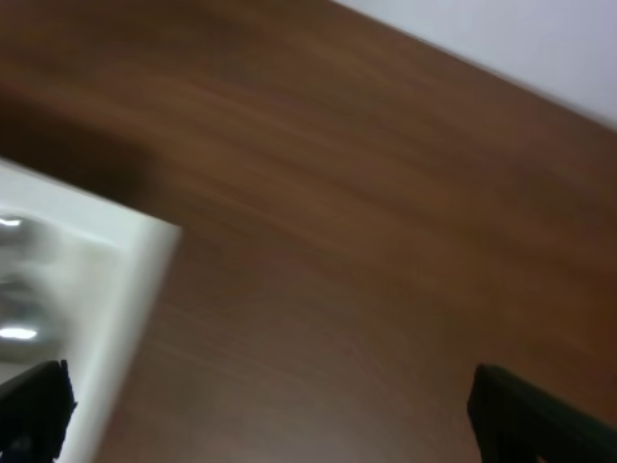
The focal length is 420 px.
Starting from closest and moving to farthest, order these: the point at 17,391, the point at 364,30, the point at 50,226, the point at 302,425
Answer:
the point at 17,391
the point at 50,226
the point at 302,425
the point at 364,30

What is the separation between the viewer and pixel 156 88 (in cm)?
24.9

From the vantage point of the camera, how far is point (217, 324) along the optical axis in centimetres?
24.8

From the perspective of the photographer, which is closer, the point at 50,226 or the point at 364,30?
the point at 50,226

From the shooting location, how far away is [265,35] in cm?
26.2

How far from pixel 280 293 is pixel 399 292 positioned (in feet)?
0.24

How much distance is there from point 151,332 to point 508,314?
223mm

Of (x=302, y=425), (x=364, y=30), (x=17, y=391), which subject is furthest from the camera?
(x=364, y=30)

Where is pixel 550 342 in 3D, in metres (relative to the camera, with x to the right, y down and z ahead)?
(0.153, 0.071, 0.281)

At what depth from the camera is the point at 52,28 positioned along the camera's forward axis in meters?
0.24

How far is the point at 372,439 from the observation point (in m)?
0.26

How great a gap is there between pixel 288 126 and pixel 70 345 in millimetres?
186

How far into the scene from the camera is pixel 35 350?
0.741 ft

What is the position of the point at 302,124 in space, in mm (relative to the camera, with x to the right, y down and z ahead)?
(-4, -67, 263)

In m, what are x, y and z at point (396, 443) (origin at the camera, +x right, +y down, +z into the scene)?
(0.053, 0.129, 0.261)

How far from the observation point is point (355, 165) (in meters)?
0.27

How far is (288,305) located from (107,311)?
106 mm

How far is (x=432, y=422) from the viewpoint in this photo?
10.45 inches

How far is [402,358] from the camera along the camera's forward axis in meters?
0.27

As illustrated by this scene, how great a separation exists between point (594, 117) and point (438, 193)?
12.1 centimetres

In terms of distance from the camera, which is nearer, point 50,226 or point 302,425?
point 50,226

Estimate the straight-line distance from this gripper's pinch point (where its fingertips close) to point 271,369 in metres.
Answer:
0.17

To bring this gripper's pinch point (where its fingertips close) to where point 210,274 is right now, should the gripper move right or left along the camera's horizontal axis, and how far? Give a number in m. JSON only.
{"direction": "left", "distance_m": 0.050}

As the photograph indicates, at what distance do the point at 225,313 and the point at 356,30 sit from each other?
0.20 meters

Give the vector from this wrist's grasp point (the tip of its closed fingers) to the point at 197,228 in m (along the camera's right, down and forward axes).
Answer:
(-0.058, -0.036, 0.155)

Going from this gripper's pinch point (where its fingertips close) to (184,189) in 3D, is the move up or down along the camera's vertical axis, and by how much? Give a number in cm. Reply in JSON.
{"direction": "up", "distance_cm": 6.0}
